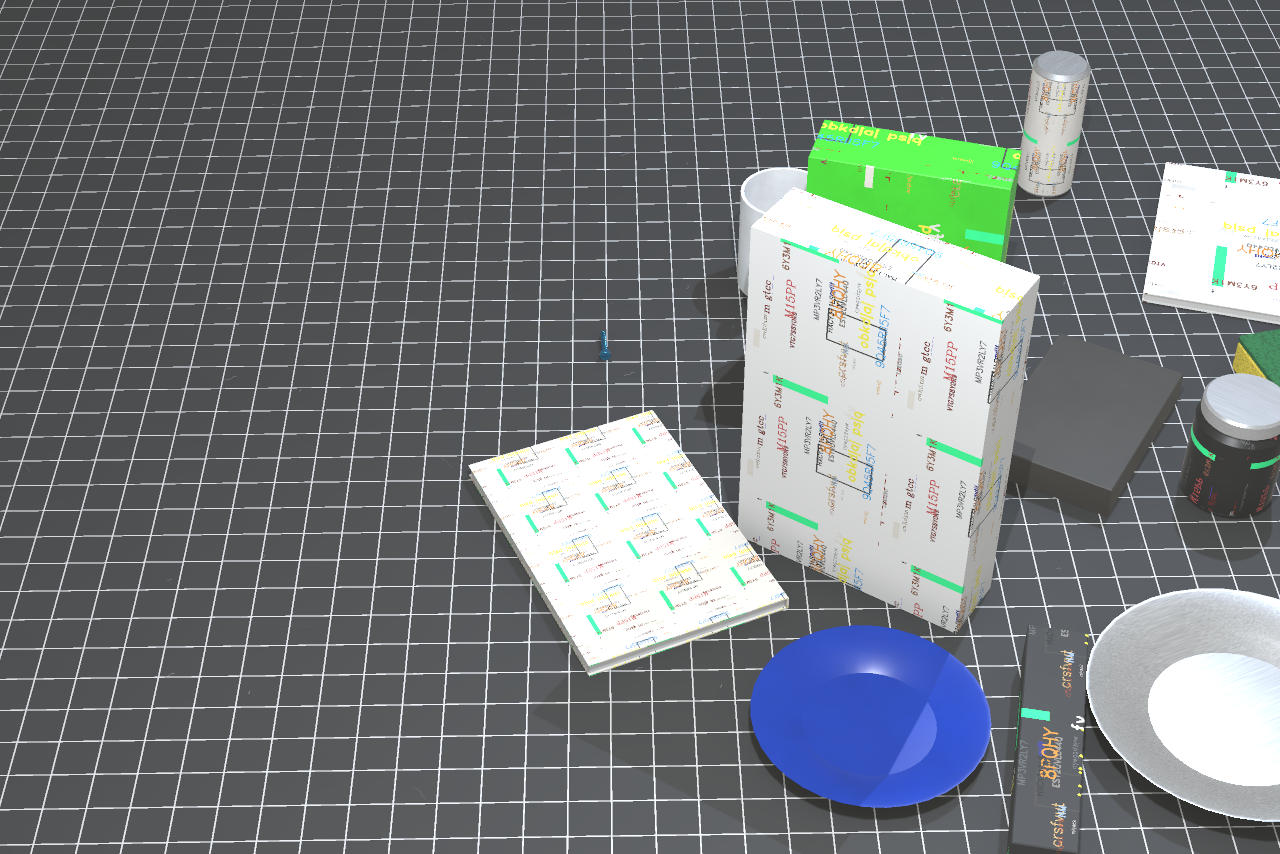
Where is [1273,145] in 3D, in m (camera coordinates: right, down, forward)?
(0.628, -0.279, 2.012)

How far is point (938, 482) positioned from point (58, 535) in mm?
686

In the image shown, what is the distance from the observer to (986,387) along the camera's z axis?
4.451 ft

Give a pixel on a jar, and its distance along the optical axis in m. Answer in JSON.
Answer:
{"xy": [1234, 446], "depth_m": 1.555}

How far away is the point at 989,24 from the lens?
7.192 feet

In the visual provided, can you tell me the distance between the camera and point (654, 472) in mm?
1629

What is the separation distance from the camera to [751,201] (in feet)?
5.952

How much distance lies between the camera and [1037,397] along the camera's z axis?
5.487 feet

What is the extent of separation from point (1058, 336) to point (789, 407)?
364mm

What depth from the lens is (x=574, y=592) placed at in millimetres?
1527

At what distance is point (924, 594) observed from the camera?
150.5 centimetres

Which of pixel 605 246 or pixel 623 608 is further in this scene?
pixel 605 246

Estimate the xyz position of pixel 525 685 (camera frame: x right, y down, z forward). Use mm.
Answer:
(-83, 187, 1471)

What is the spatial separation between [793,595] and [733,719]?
0.133 meters

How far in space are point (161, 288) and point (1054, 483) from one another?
810mm

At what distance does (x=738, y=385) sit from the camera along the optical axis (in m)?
1.729

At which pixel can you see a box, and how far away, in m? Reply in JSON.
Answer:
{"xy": [880, 403], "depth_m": 1.421}

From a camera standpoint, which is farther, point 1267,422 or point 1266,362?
point 1266,362

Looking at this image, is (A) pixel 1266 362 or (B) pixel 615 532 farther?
(A) pixel 1266 362
